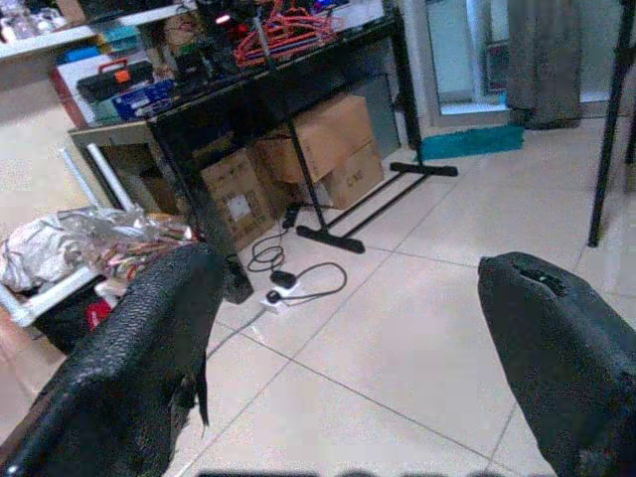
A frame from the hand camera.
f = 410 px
Q1. Give me the range from the camera to the spot at pixel [553, 366]. Tell me briefly.
A1. It's about 74 mm away.

Q2. Give me the range from the camera to the spot at pixel [523, 407]. Tell me briefly.
A2. It's about 87 mm away.

Q3. Give me the range from the camera to the spot at pixel [305, 313]. Tell me briefly.
A3. It's about 1256 mm away.

